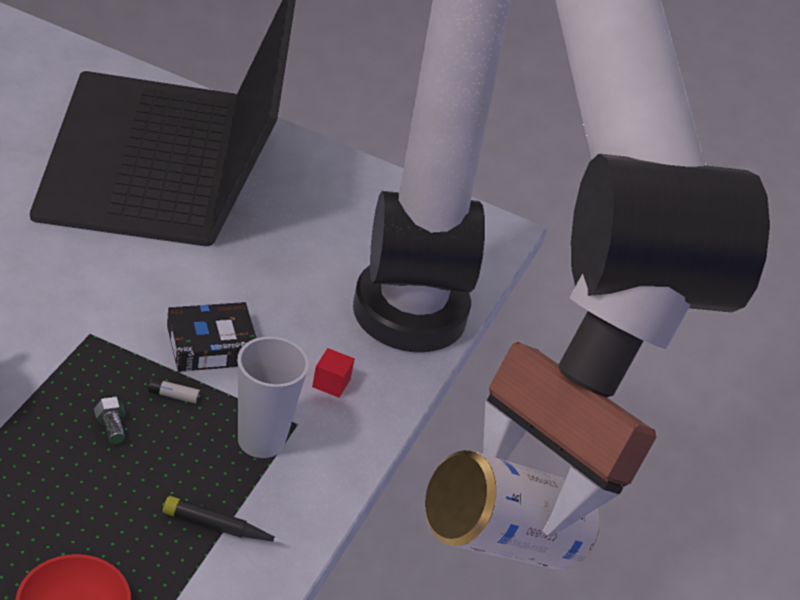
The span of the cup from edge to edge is 6 cm.
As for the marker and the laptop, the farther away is the laptop.
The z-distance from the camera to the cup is 128 cm.
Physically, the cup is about 12 cm in length.
